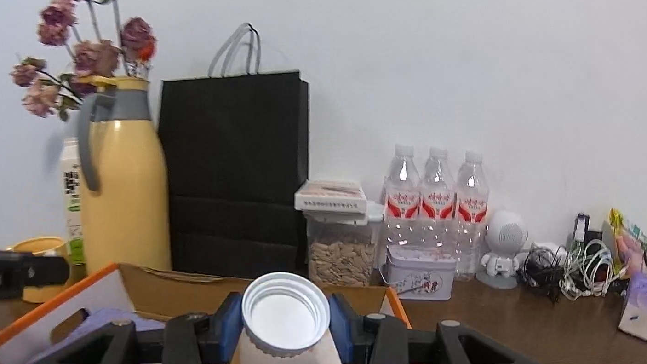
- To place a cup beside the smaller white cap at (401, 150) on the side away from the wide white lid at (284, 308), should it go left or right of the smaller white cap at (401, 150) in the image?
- right
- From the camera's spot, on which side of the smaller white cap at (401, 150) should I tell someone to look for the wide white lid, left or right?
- left
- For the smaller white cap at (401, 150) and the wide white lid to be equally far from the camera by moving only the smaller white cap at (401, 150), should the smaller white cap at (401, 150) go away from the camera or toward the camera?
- toward the camera
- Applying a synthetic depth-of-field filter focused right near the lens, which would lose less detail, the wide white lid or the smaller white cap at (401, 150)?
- the wide white lid
